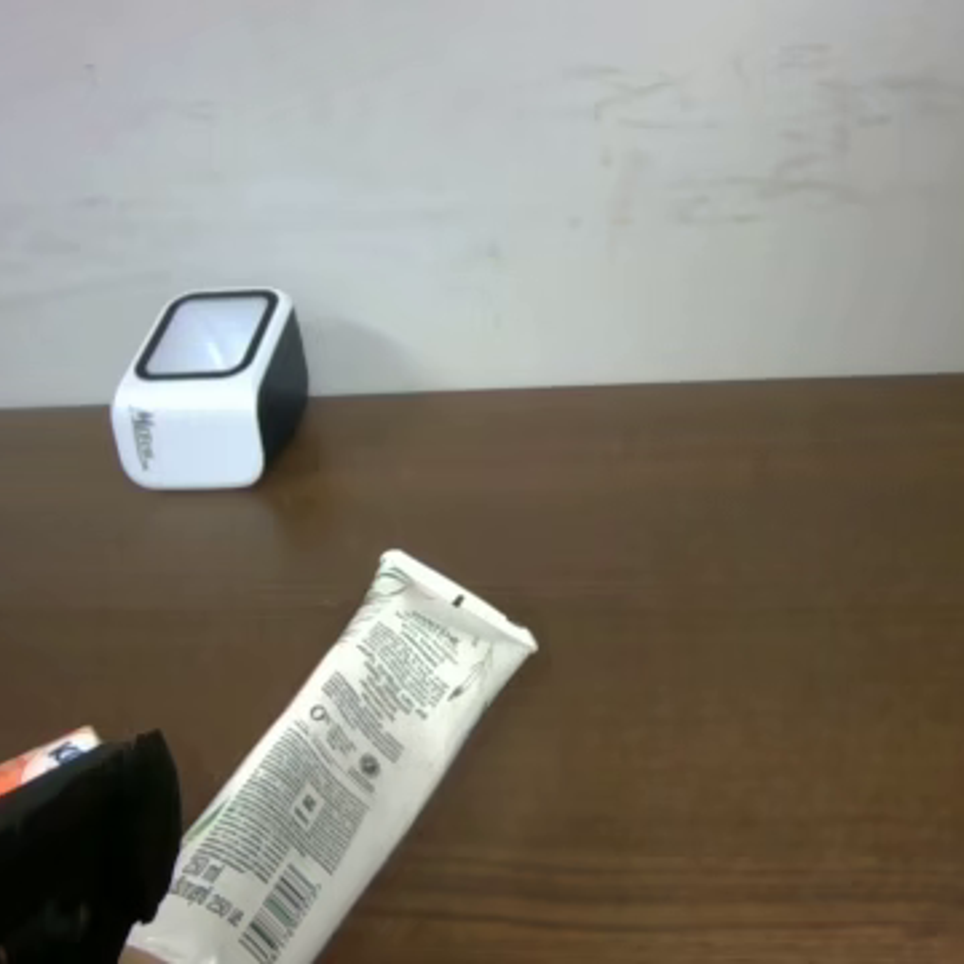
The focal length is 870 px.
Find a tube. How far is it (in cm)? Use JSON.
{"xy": [306, 820], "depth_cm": 25.9}
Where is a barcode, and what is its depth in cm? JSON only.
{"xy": [282, 911], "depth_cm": 23.9}
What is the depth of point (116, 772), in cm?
8.7
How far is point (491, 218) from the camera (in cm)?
58.3
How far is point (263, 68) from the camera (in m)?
0.541
